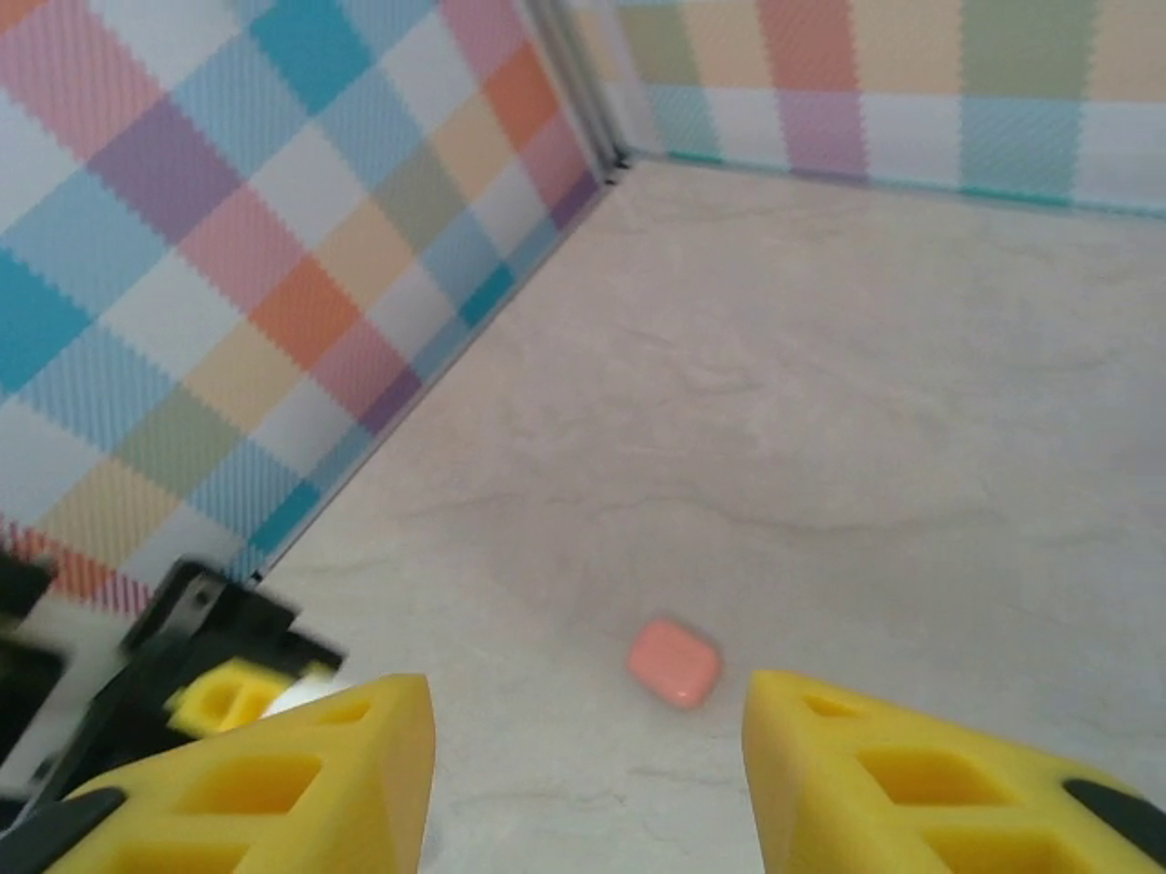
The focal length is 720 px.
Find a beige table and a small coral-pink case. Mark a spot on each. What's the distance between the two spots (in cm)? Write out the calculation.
Beige table: pixel (857, 419), depth ~ 53.5 cm
Small coral-pink case: pixel (675, 661), depth ~ 46.5 cm
Difference in the image plane ~ 21.7 cm
Depth difference = 53.5 - 46.5 = 7.0 cm
Distance = sqrt(difference in the image plane**2 + depth difference**2) = sqrt(21.7**2 + 7.0**2) = 22.8 cm
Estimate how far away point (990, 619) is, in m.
0.422
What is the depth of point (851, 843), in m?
0.058
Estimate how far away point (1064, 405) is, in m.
0.477
